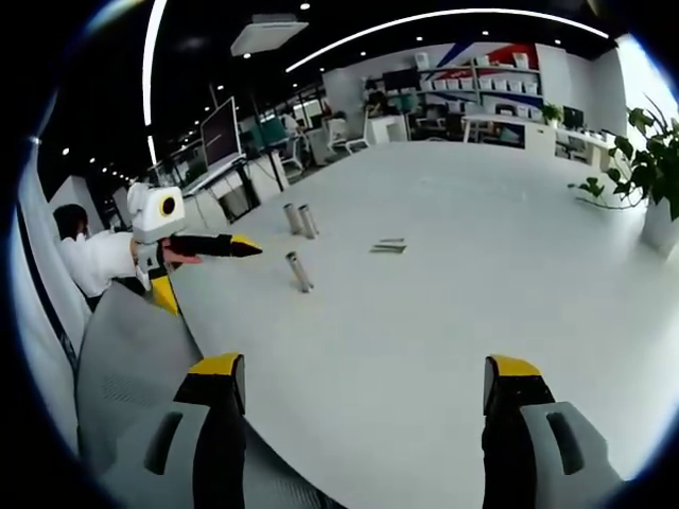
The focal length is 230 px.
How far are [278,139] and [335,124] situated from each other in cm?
180.5

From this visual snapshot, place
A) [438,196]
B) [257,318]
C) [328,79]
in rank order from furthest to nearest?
[328,79]
[438,196]
[257,318]

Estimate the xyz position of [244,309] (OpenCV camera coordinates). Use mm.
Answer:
(-166, 75, 312)

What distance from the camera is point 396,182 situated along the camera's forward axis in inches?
22.51

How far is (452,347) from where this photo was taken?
0.644ft

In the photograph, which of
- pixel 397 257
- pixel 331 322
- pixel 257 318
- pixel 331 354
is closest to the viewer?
pixel 331 354

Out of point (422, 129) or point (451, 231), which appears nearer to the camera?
point (451, 231)

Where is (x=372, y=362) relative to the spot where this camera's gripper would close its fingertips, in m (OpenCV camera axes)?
(0.016, 0.040, 0.082)

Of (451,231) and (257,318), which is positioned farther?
(451,231)

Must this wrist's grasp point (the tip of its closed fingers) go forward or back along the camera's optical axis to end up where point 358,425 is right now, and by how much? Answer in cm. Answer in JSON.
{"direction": "forward", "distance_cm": 3.2}

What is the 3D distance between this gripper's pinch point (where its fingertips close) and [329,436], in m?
0.10

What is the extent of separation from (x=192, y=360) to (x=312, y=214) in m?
0.40

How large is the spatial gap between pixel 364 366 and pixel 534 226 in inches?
14.33

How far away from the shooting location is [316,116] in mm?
4828

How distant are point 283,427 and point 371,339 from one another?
0.13m

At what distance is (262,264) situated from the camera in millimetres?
402

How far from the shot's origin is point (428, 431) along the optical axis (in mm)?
139

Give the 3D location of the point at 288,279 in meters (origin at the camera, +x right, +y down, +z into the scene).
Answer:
(-0.102, 0.031, 0.347)

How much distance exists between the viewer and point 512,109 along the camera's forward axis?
2.98 metres

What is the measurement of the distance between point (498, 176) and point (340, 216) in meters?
0.45

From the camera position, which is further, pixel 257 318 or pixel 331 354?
pixel 257 318

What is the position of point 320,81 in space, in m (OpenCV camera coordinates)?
(-0.807, -4.567, 4.361)

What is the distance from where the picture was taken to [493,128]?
10.633 feet

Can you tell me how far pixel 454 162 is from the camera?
2.090 ft

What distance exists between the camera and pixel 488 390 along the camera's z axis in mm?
73

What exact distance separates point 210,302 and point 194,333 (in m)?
0.07

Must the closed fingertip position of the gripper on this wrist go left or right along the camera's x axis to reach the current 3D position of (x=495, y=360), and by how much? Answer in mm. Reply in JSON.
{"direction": "right", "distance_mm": 63}
